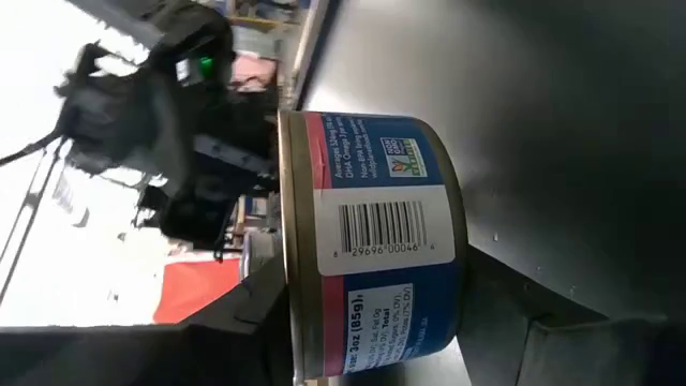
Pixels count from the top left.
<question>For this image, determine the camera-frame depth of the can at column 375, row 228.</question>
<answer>8.0 cm</answer>
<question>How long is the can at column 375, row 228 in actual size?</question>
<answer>6.8 cm</answer>
